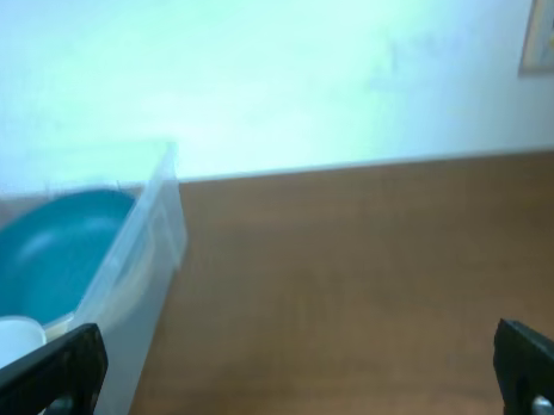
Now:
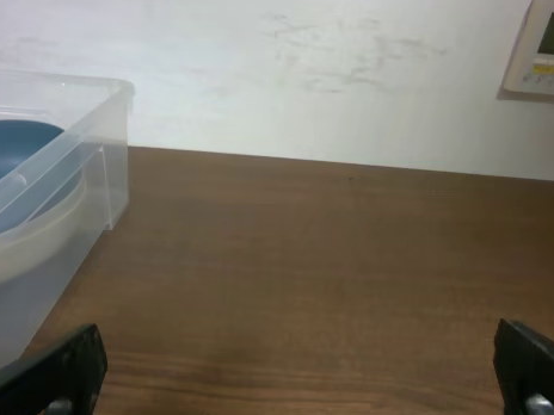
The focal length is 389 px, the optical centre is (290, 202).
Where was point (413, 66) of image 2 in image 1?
[429, 63]
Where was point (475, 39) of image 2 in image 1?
[487, 26]
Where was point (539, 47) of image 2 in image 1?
[553, 21]
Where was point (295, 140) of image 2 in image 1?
[326, 151]
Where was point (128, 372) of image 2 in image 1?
[221, 395]
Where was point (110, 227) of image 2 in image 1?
[178, 266]
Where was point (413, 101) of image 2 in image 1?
[434, 96]
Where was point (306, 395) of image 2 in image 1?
[370, 398]
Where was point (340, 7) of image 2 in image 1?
[349, 23]
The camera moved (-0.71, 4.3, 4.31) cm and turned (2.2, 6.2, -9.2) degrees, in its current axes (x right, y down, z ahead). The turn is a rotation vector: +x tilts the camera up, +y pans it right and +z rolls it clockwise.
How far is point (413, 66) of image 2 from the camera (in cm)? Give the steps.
Same point in image 1: (429, 63)
Lens distortion: small
Corrected for the turn = (429, 63) rotated by (-2.2, -6.2, 9.2) degrees = (400, 103)
Parallax in y = 103 - 66 = 37 px
Pixels from centre = 103 - 202 = -99 px
Depth = (focal length * move down - pixels from centre * move ahead) / parallax = (389 * 4.3 - (-99) * 4.31) / 37 = (1672.7 - (-426.69)) / 37 = 2099.39 / 37 = 56.7 cm
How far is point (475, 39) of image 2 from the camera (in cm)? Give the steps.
Same point in image 1: (487, 26)
Lens distortion: small
Corrected for the turn = (487, 26) rotated by (-2.2, -6.2, 9.2) degrees = (457, 80)
Parallax in y = 80 - 39 = 41 px
Pixels from centre = 80 - 202 = -122 px
Depth = (focal length * move down - pixels from centre * move ahead) / parallax = (389 * 4.3 - (-122) * 4.31) / 41 = (1672.7 - (-525.82)) / 41 = 2198.52 / 41 = 53.6 cm
